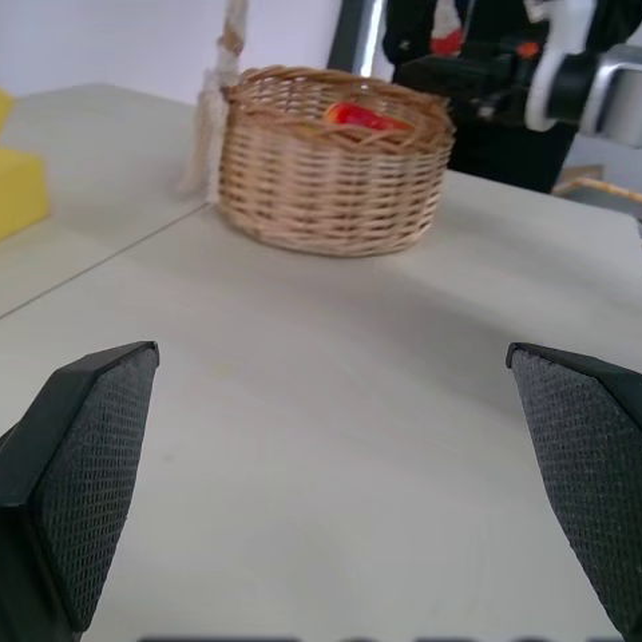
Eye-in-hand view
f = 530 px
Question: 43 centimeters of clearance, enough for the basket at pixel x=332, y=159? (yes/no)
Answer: Yes.

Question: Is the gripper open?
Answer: Yes, its two dark fingers are spread apart.

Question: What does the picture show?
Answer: An open gripper faces a pale tabletop with a wicker basket holding something red, a yellow object at the left, and robotic-looking equipment at the upper right.

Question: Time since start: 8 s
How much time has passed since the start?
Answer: 8 seconds have passed since the start.

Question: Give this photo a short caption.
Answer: Wicker basket on a pale table

